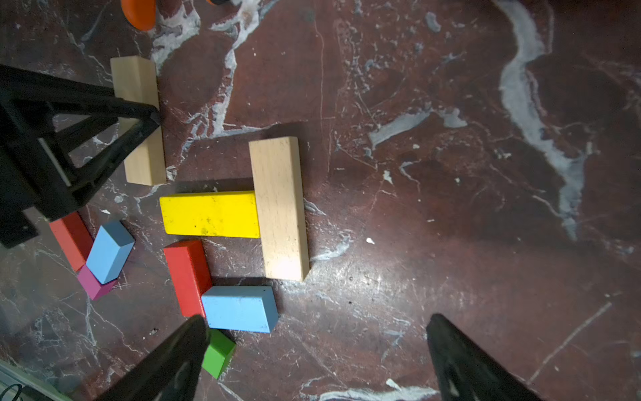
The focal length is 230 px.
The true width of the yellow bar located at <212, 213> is 3 cm.
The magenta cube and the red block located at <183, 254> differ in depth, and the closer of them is the red block.
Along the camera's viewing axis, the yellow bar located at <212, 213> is 17 cm out.
